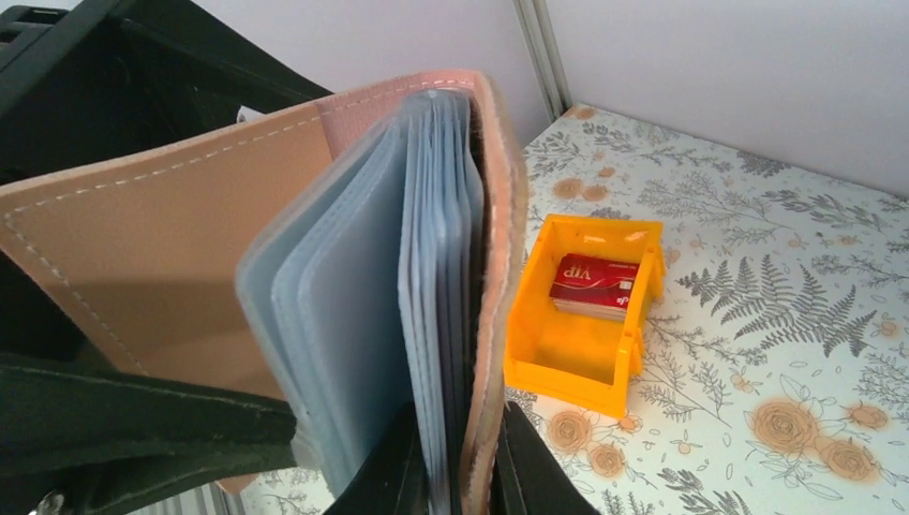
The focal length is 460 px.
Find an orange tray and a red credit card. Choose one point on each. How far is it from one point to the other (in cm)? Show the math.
Orange tray: pixel (572, 353), depth ≈ 47.4 cm
Red credit card: pixel (595, 281), depth ≈ 47.7 cm
Difference across the image ≈ 7.8 cm
Depth difference = 47.7 - 47.4 = 0.3 cm
Straight-line distance = √(difference across the image² + depth difference²) = √(7.8² + 0.3²) = 7.8 cm
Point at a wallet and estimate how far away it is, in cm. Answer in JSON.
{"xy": [146, 235], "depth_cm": 8.7}
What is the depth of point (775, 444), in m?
0.361
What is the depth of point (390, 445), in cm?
6.9
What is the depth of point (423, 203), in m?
0.064
